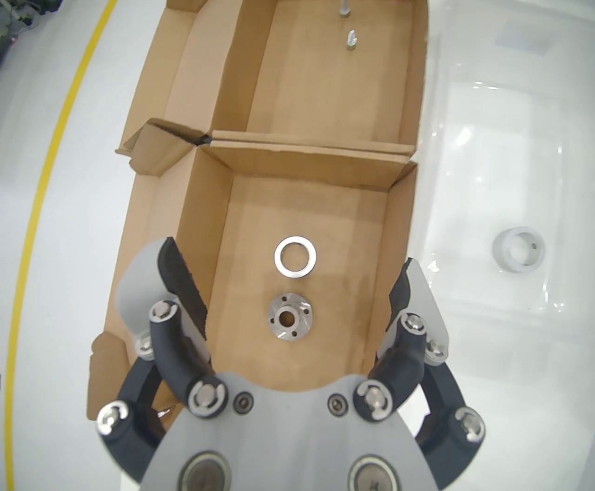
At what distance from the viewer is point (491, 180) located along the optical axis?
0.247 metres

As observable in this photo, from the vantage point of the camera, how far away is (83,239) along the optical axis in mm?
1191

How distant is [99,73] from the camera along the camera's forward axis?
1277 mm

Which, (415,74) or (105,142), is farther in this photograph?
(105,142)

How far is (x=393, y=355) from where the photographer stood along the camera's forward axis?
7.5 centimetres

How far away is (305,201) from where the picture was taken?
281mm

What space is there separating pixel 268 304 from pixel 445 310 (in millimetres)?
204

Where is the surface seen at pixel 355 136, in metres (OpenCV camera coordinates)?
(0.083, -0.143, 0.279)

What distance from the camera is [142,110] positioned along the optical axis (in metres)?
0.381

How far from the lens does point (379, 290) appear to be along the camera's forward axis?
24.4 centimetres

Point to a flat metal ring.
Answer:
(294, 258)

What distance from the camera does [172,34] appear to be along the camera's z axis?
1.283 ft

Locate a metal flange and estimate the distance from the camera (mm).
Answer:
(289,318), 260 mm

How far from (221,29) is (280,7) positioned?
0.381ft

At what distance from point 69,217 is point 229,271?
5.014 feet

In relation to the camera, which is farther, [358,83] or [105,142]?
[105,142]

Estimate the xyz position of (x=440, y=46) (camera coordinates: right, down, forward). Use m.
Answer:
(0.202, -0.272, 0.273)

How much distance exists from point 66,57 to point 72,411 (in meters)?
2.281

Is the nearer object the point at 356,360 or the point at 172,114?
the point at 356,360
